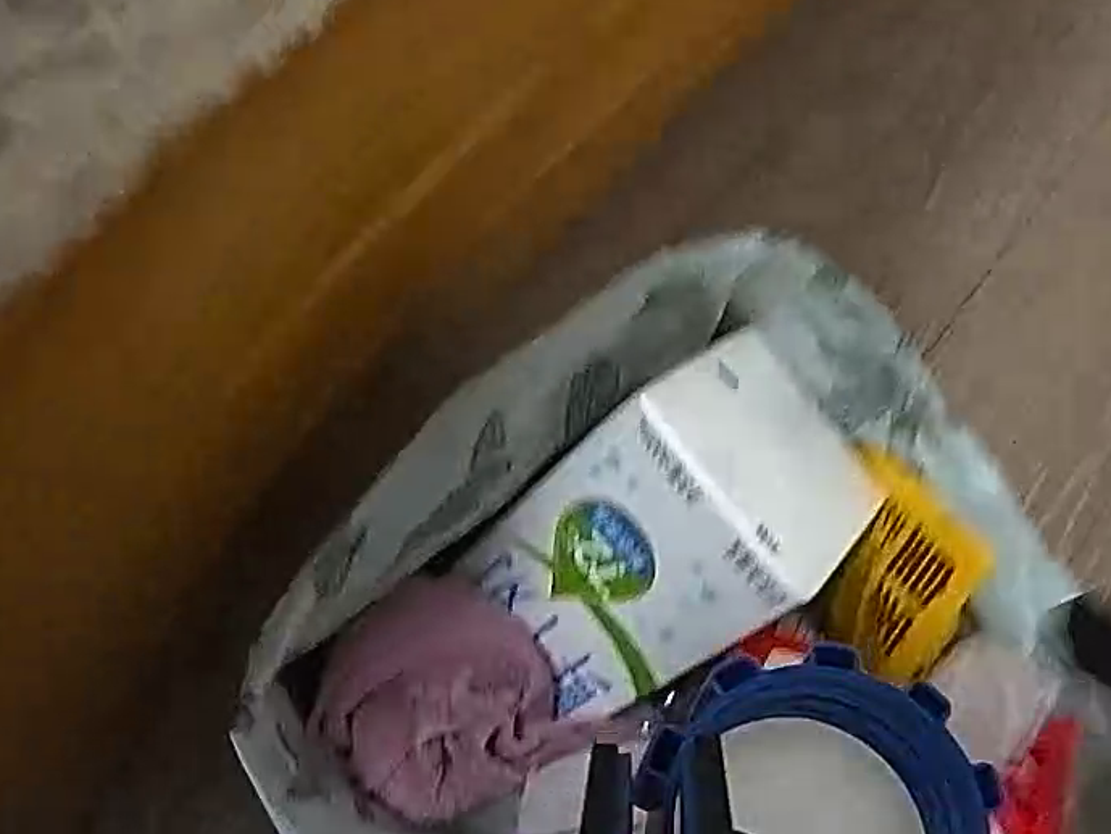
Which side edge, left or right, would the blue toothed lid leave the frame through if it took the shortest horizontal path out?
right
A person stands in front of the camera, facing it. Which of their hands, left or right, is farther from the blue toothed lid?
right
